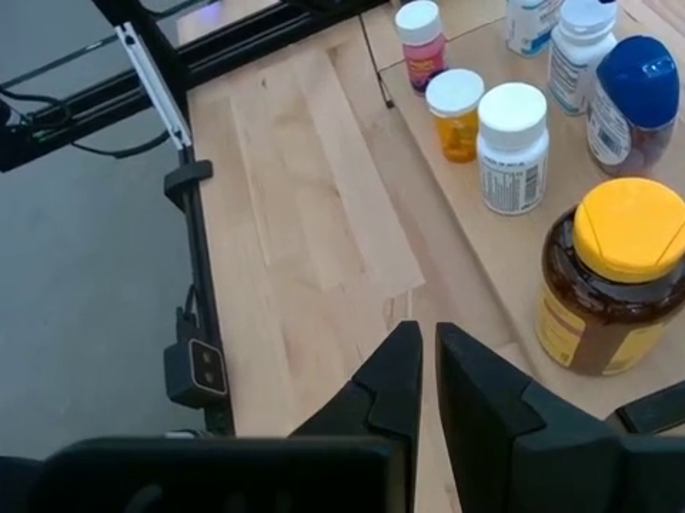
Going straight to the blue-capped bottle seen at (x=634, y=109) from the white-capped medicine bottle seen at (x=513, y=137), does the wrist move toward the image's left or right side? Right.
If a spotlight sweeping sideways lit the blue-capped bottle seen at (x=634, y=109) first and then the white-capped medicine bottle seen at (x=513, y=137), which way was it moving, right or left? Left.
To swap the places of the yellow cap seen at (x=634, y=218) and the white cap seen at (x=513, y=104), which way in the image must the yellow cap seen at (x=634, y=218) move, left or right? Left.
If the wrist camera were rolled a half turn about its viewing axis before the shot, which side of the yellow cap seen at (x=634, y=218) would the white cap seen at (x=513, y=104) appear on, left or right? Right.
